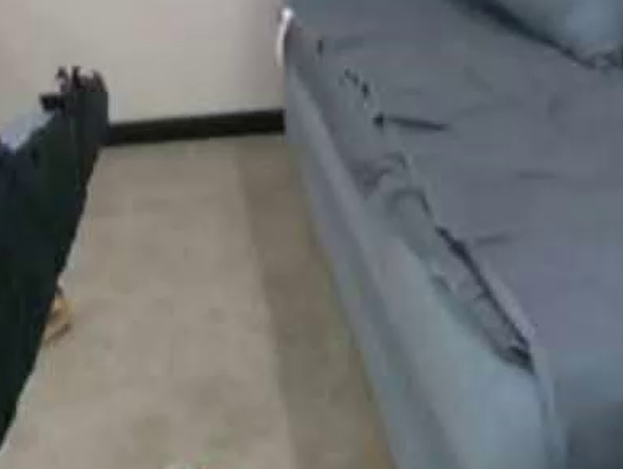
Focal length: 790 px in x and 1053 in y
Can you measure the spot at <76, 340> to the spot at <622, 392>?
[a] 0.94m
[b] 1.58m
[a]
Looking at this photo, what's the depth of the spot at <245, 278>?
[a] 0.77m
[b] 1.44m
[b]
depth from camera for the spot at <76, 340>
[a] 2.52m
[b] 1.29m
[b]
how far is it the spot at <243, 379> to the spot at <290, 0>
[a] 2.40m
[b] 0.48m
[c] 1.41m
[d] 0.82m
[d]
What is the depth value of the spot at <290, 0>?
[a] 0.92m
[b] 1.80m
[b]
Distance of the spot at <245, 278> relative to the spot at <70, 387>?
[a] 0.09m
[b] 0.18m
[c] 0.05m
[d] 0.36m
[d]
